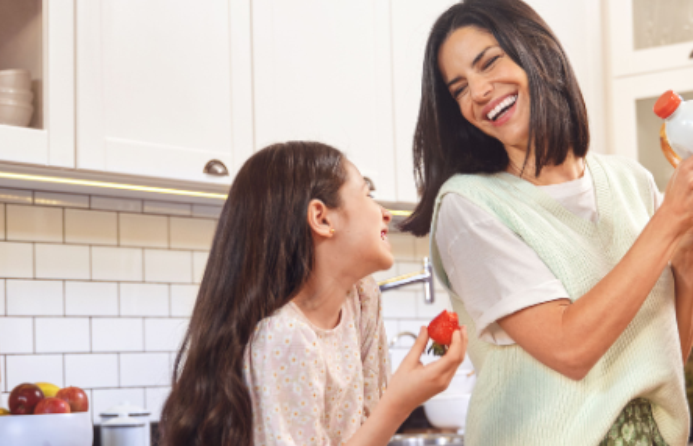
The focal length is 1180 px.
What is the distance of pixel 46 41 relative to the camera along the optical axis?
2.57 meters

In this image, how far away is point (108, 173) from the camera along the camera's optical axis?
2642 mm

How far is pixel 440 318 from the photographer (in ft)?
4.70

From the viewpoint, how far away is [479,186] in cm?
162

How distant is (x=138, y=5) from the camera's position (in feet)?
8.93

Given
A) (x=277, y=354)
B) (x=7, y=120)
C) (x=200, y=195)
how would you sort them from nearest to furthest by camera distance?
(x=277, y=354)
(x=7, y=120)
(x=200, y=195)

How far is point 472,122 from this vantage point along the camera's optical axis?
1698mm

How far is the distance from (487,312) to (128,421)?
1384mm

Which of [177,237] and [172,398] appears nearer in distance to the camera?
[172,398]

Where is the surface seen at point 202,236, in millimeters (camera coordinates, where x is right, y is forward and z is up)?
(-389, 3207, -36)

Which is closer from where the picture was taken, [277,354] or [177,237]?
[277,354]

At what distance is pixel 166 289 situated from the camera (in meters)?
3.12

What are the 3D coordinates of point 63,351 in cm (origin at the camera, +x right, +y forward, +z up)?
(-68, 288, -31)

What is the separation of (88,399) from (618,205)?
146 centimetres

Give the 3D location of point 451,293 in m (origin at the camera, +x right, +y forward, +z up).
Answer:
(0.15, 1.67, -0.10)

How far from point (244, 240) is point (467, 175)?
1.08 feet

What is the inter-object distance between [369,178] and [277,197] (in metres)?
1.58

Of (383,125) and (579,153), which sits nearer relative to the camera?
(579,153)

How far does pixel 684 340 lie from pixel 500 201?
1.12ft

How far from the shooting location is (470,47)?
66.0 inches

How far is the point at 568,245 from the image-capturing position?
1580mm

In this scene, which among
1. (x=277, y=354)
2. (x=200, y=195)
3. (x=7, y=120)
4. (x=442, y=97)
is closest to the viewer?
(x=277, y=354)

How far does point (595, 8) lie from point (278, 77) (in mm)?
1399
